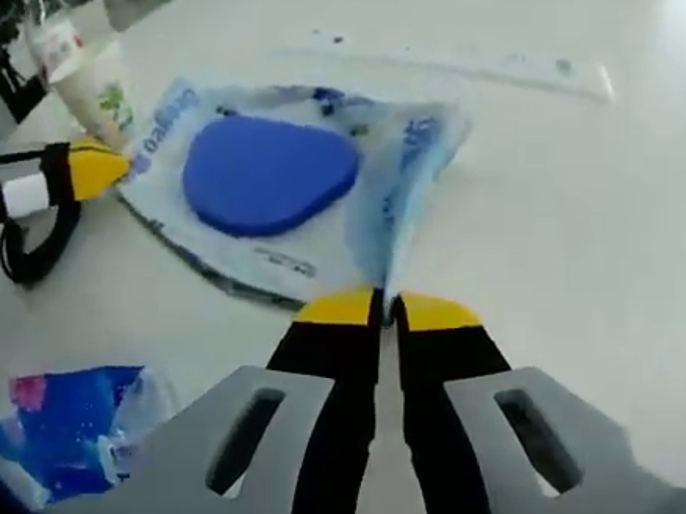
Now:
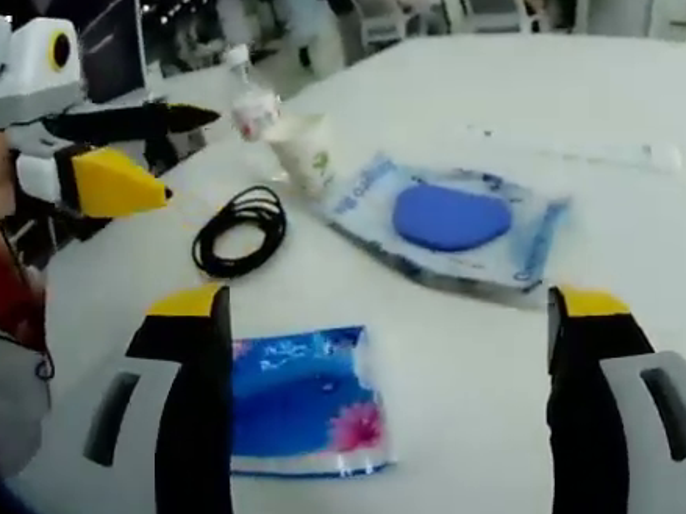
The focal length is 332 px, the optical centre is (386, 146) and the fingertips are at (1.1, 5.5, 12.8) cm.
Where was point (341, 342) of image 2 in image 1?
[123, 388]
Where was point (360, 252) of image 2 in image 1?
[154, 239]
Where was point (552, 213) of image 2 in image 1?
[413, 149]
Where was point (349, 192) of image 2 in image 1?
[141, 147]
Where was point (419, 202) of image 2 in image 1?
[219, 149]
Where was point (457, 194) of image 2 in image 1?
[274, 129]
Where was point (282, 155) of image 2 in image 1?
[65, 97]
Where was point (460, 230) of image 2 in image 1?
[275, 194]
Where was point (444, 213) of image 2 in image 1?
[254, 164]
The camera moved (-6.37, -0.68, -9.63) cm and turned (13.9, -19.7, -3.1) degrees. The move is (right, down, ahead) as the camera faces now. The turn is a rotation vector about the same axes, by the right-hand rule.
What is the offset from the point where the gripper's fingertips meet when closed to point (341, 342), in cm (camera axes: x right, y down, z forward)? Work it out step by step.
Same point in image 1: (123, 388)
Lens distortion: too large to triangulate
Depth ≈ 18.2 cm
Right of the camera ≈ -2.8 cm
Down from the camera ≈ 12.4 cm
Offset = (right, down, depth) − fingertips = (-2.8, 12.4, 18.2) − (1.1, 5.5, 12.8) = (-3.9, 6.9, 5.4) cm
If I closed now, would that point be between the fingertips? no
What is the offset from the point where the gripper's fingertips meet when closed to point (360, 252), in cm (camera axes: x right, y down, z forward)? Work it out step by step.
Same point in image 1: (154, 239)
Lens distortion: too large to triangulate
Depth ≈ 26.8 cm
Right of the camera ≈ -2.2 cm
Down from the camera ≈ 8.9 cm
Offset = (right, down, depth) − fingertips = (-2.2, 8.9, 26.8) − (1.1, 5.5, 12.8) = (-3.3, 3.4, 14.0) cm
If I closed now, would that point be between the fingertips? no
